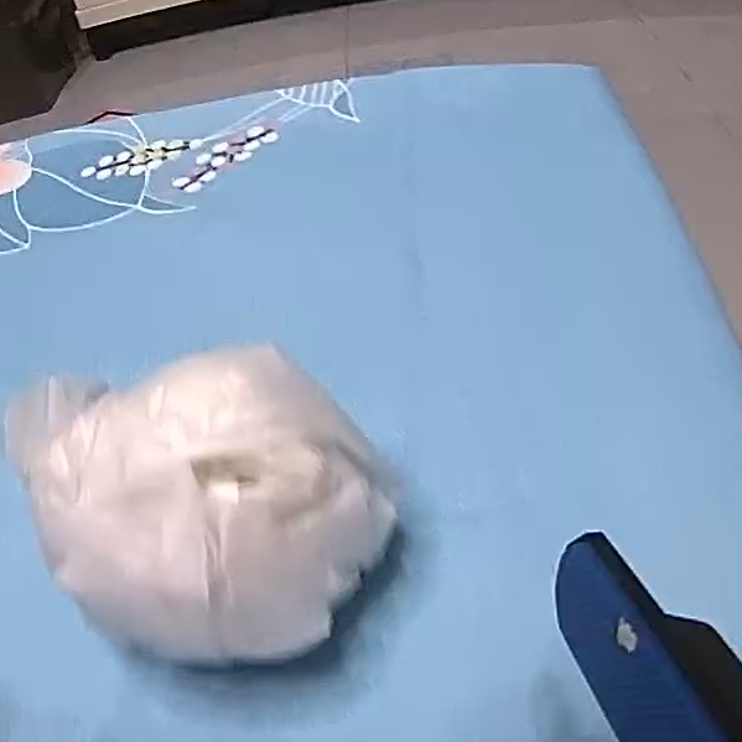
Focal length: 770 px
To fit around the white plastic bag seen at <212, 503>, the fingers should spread 7.5 centimeters.
